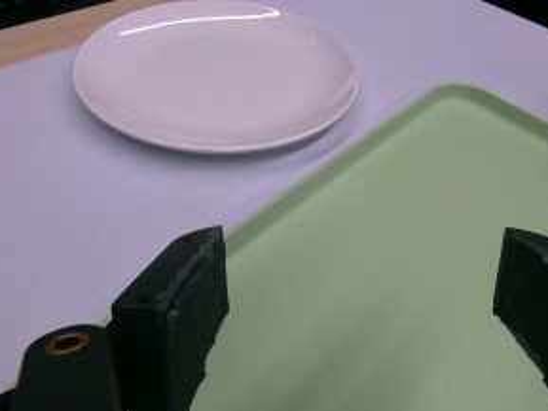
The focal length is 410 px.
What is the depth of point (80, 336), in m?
0.07
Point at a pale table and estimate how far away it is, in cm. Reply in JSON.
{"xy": [10, 190], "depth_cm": 23.3}
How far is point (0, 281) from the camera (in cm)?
19.9
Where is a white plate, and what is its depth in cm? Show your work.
Position in the image: (213, 71)
Edge pixels: (73, 76), (357, 76)
Apparent size = 357 - 73 = 284 px
Physical size: about 20.2 cm
Depth = focal length * physical size / apparent size = 410 * 20.2 / 284 = 29.2 cm
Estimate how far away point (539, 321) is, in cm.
8.4
